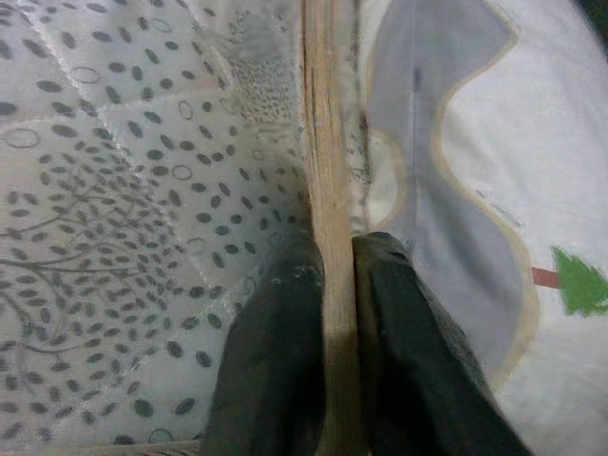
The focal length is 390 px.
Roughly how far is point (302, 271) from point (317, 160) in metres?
0.037

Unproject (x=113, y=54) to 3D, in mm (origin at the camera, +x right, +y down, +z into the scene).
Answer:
(-87, -79, 177)

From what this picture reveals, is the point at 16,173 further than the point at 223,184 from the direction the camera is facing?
No

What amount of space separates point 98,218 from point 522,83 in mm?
277

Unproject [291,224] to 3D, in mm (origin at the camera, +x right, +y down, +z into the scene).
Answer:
(-7, -1, 225)

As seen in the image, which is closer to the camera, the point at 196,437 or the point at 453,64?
the point at 196,437

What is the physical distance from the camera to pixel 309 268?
2.84 inches

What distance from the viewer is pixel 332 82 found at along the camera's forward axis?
0.107m

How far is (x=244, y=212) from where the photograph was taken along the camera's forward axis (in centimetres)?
20.3

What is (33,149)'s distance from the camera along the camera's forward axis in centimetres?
14.0

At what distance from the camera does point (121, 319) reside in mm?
142

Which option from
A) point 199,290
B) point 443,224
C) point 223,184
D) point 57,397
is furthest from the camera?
point 443,224

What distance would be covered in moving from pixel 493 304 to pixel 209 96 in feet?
0.648

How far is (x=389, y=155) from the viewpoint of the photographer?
12.38 inches

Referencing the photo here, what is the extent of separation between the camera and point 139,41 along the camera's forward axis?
19.0 centimetres

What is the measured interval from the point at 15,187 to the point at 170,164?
6.1cm

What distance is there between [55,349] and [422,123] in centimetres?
26.4

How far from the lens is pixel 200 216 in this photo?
0.598 ft

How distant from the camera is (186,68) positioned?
0.681 feet

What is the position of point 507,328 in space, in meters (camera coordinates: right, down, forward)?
(0.111, 0.055, 0.210)

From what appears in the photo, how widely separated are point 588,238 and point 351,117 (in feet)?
0.652

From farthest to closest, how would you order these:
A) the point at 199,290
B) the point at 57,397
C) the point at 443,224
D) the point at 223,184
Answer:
the point at 443,224, the point at 223,184, the point at 199,290, the point at 57,397

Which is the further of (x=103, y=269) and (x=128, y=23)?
(x=128, y=23)
